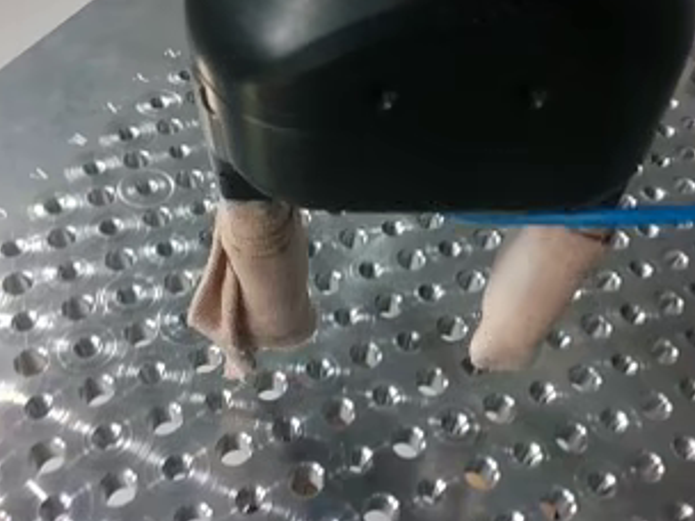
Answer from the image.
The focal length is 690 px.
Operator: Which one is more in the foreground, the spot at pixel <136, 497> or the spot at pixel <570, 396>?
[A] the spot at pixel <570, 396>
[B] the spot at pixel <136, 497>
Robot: B
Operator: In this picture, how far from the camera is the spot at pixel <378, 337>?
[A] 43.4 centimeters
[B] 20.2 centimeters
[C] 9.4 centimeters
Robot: B
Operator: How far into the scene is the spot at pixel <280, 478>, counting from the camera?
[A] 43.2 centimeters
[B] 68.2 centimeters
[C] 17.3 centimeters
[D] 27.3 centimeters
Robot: C
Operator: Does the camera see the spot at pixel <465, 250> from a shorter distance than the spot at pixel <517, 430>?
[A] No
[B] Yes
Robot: A
